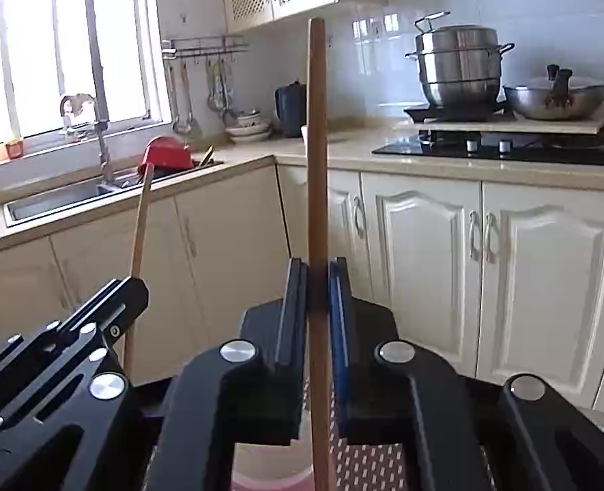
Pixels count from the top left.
The depth of the spot at pixel (409, 11) is 1.51 m.
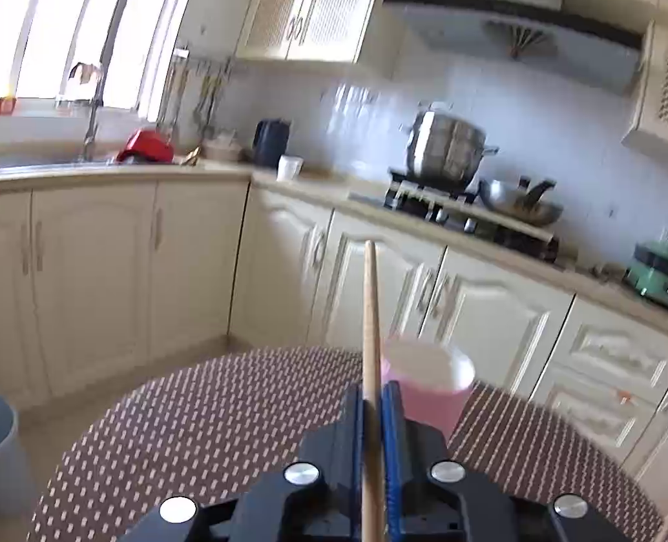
The depth of the brown polka-dot table at (184, 431) is 0.31 m.
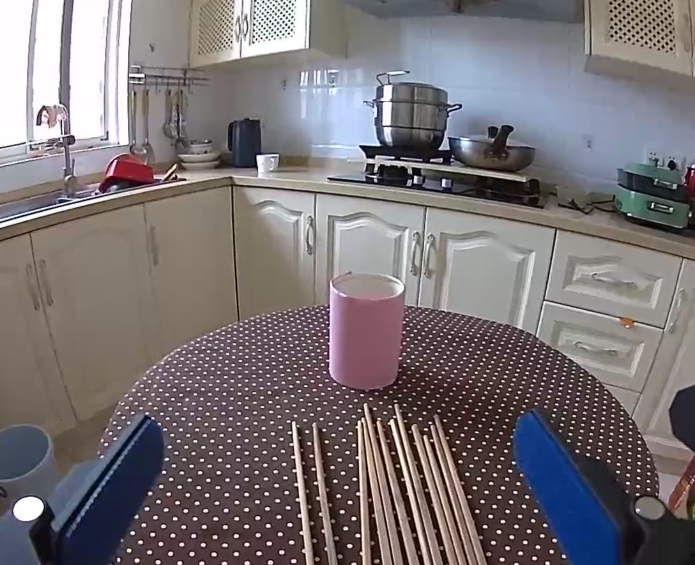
The depth of the brown polka-dot tablecloth at (229, 386) is 0.46 m.
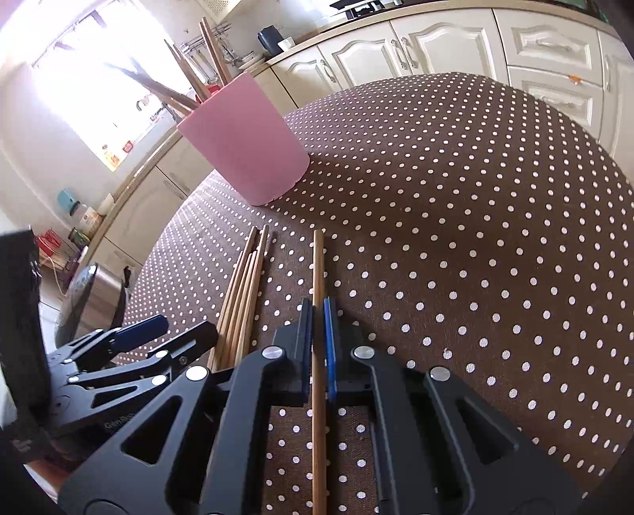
The depth of the spot at pixel (356, 433) is 0.08 m.
